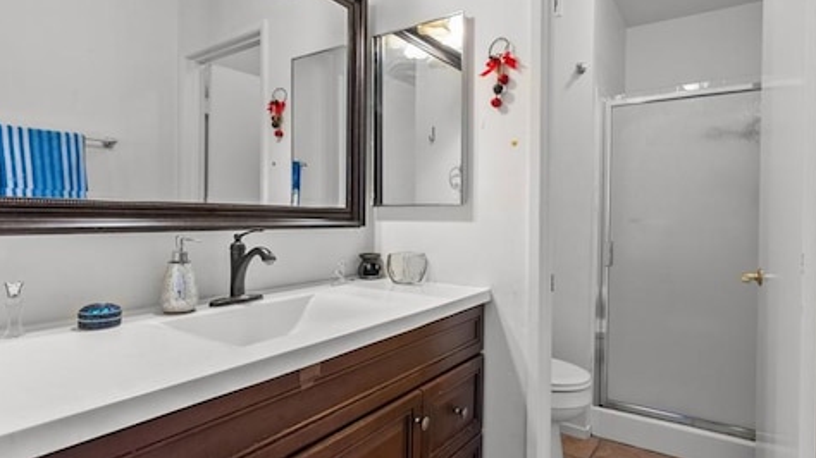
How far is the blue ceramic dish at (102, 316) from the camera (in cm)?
99.3
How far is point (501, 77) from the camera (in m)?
1.524
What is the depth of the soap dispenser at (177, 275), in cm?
115.5
